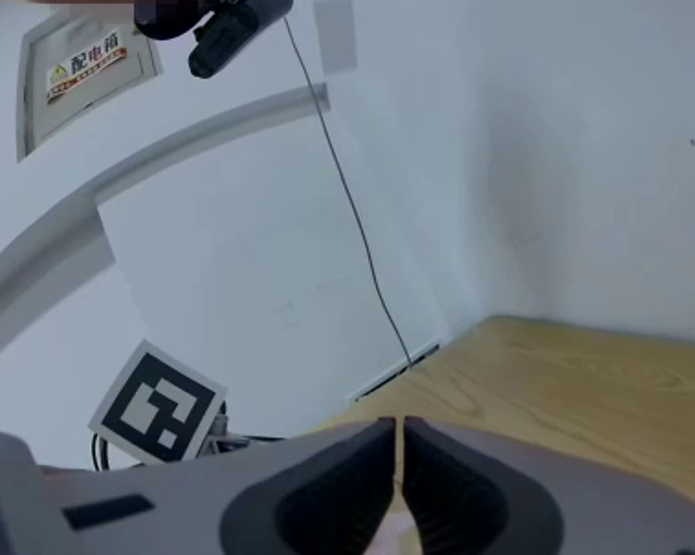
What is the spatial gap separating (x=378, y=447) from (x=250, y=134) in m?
0.78

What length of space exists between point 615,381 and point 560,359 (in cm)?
10.8

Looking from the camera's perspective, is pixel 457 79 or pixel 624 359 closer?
pixel 624 359

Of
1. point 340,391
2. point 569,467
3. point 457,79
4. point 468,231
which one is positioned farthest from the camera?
point 340,391

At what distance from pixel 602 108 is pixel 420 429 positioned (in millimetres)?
415

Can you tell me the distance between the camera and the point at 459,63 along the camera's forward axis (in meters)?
0.39

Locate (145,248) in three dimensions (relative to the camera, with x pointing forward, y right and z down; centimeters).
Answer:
(62.1, -49.6, -7.1)

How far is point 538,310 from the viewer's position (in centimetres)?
49.0

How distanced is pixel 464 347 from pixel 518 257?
0.23 metres

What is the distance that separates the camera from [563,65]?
239 millimetres

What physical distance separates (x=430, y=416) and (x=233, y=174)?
0.69 m

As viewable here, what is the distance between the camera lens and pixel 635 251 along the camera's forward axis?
0.843 ft

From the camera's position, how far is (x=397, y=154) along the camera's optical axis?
0.72m

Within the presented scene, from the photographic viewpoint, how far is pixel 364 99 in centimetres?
70.4

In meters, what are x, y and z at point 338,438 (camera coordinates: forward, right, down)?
(0.089, -0.005, 0.056)

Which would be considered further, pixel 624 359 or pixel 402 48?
pixel 402 48

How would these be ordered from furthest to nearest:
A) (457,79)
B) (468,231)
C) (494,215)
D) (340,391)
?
(340,391) > (468,231) > (494,215) > (457,79)

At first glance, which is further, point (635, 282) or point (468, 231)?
point (468, 231)

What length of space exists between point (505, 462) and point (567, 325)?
52.1 centimetres

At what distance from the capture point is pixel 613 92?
20.0cm

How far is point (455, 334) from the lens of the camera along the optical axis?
2.478ft

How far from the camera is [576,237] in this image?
13.51 inches

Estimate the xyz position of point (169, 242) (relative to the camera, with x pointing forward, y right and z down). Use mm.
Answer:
(635, -435, -84)
